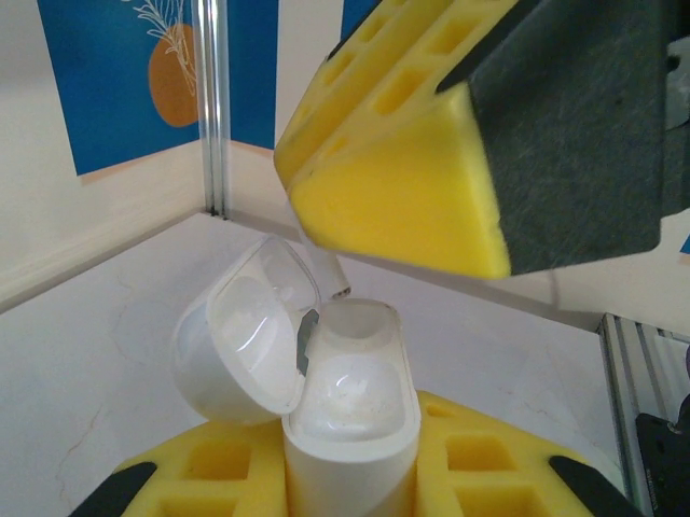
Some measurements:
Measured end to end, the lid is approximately 3.6 cm.
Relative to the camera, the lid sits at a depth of 6.9 cm.
